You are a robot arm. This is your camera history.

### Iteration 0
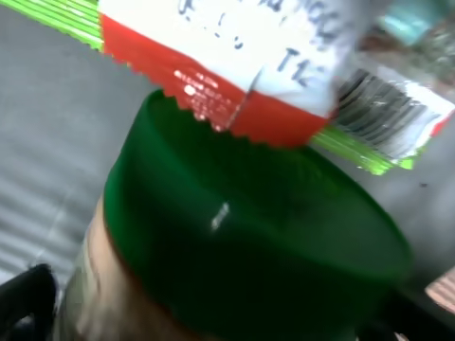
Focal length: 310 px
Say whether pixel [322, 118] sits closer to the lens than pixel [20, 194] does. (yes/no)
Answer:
yes

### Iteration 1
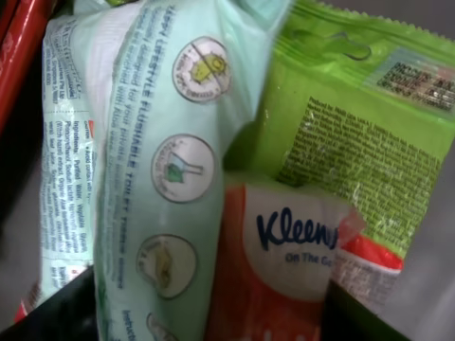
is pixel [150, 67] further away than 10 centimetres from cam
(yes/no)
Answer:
no
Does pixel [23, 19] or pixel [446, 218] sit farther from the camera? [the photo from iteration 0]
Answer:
pixel [446, 218]
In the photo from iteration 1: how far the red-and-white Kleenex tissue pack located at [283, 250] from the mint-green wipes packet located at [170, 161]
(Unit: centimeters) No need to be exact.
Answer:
approximately 3 centimetres
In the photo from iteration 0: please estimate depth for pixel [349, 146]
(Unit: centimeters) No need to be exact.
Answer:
approximately 10 centimetres
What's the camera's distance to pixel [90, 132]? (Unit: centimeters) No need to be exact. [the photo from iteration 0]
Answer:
approximately 10 centimetres
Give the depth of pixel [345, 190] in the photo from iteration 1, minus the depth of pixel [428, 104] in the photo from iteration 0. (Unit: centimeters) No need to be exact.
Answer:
2 centimetres
